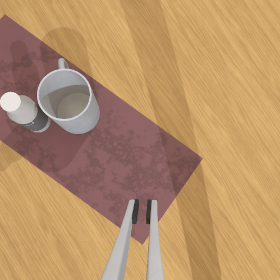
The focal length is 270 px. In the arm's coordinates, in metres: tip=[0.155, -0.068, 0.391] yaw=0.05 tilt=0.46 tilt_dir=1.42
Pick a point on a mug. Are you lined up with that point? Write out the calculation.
Mug: at (68, 99)
Spot straight below the gripper: (135, 190)
Offset right in the image: about -0.132 m
Offset up in the image: about 0.174 m
Image right, in the arm's axes = (cos(yaw), sin(yaw)) = (cos(0.05), sin(0.05)) = (0.999, 0.050)
Image up, in the arm's axes = (-sin(yaw), cos(yaw)) = (-0.050, 0.999)
Move = offset right * image right + offset up * image up = -0.132 * (0.999, 0.050) + 0.174 * (-0.050, 0.999) = (-0.141, 0.167) m
New position = tip + move = (0.155, -0.068) + (-0.141, 0.167) = (0.014, 0.099) m
Length of the move = sqrt((-0.141)^2 + 0.167^2) = 0.219 m
Lined up (within 0.02 m)? 0.219 >= 0.02, so no
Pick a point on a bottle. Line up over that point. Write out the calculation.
Bottle: at (25, 111)
Spot straight below the gripper: (135, 190)
Offset right in the image: about -0.175 m
Offset up in the image: about 0.121 m
Image right, in the arm's axes = (cos(yaw), sin(yaw)) = (cos(0.05), sin(0.05)) = (0.999, 0.050)
Image up, in the arm's axes = (-sin(yaw), cos(yaw)) = (-0.050, 0.999)
Move = offset right * image right + offset up * image up = -0.175 * (0.999, 0.050) + 0.121 * (-0.050, 0.999) = (-0.181, 0.112) m
New position = tip + move = (0.155, -0.068) + (-0.181, 0.112) = (-0.026, 0.044) m
Length of the move = sqrt((-0.181)^2 + 0.112^2) = 0.213 m
Lined up to begin with (within 0.02 m)? 0.213 >= 0.02, so no
